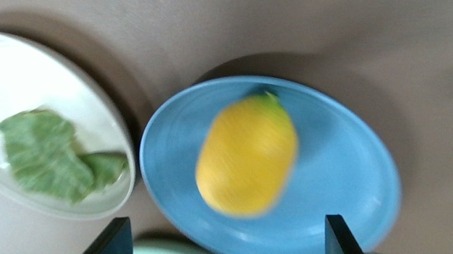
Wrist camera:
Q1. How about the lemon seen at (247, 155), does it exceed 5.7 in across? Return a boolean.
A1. false

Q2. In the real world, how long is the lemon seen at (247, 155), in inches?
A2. 3.3 in

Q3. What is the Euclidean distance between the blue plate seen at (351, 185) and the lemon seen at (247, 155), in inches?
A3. 4.2 in

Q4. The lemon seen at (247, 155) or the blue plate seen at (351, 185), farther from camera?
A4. the blue plate

